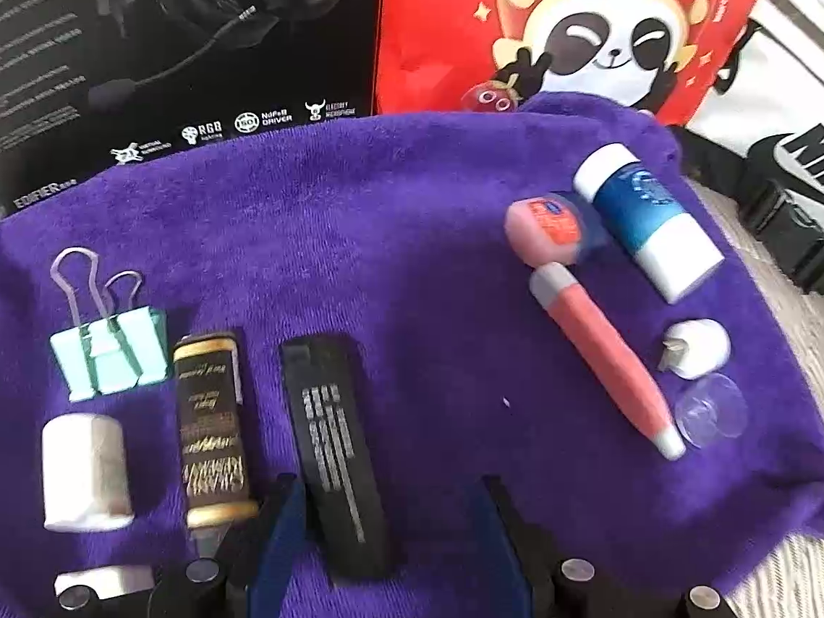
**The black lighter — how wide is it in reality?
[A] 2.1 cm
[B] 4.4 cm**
A

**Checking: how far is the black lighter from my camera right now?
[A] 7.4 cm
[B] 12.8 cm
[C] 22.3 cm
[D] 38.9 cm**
B

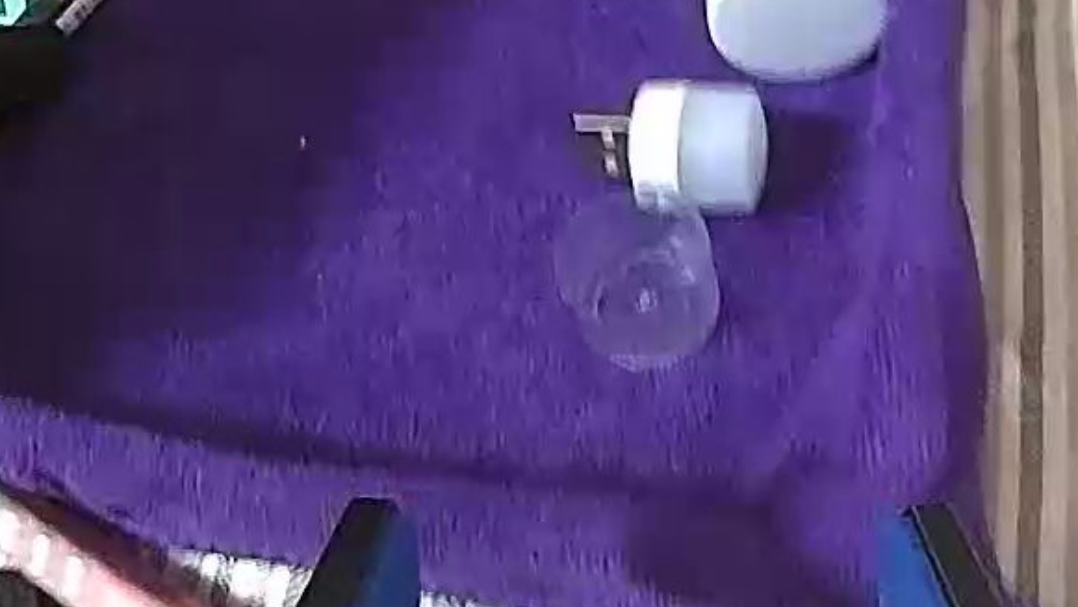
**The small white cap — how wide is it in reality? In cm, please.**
2.5 cm

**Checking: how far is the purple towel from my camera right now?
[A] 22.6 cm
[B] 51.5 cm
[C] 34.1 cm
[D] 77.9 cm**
A

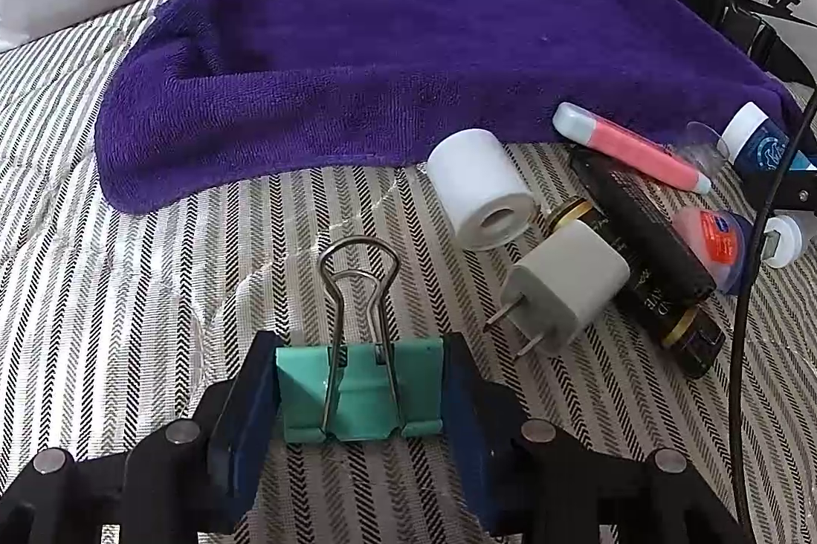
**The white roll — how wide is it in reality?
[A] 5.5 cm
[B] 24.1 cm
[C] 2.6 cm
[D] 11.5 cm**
C

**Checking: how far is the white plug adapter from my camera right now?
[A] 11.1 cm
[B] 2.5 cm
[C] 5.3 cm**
A

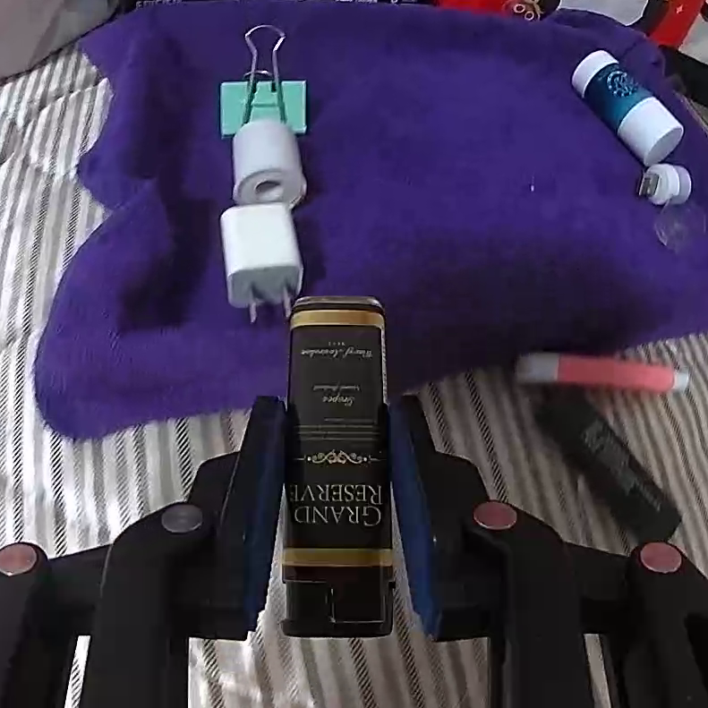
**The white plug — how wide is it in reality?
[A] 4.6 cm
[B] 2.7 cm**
B

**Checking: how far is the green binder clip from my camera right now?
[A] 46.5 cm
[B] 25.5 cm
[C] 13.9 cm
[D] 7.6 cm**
B

